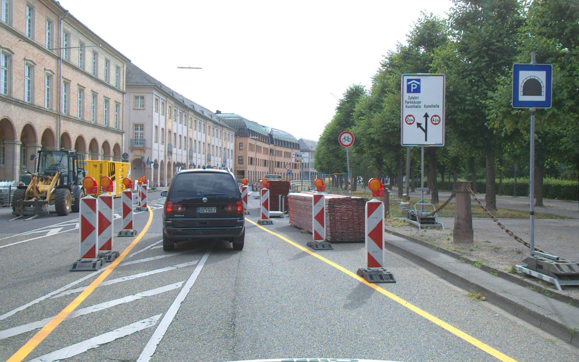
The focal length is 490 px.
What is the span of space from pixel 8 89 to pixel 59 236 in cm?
2217

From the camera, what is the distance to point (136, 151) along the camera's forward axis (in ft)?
215

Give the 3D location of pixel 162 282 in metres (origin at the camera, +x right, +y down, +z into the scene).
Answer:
(-1.97, 1.49, 7.29)

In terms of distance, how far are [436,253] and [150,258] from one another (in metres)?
5.47

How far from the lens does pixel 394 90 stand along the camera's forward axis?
28.6 meters

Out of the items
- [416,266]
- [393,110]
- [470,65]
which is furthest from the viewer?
[393,110]

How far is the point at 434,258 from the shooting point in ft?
28.2

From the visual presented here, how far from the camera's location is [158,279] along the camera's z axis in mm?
7537

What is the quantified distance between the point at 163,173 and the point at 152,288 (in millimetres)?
67694

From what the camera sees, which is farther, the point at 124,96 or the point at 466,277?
the point at 124,96

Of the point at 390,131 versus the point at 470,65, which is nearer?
the point at 470,65

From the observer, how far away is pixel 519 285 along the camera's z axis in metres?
6.57

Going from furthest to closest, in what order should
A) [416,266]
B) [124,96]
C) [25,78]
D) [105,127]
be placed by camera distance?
[124,96]
[105,127]
[25,78]
[416,266]

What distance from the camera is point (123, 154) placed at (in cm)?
5313

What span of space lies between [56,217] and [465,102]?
17197 millimetres

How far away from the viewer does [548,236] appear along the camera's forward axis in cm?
1174

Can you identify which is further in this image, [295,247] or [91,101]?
[91,101]

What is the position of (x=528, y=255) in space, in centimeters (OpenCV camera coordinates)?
(407, 129, 846)

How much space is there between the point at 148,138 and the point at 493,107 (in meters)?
53.7

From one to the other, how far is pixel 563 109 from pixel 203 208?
1091cm

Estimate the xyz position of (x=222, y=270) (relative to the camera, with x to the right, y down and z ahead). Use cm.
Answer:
(-122, 149, 824)

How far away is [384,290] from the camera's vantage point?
7.01 meters

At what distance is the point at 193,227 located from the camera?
958cm
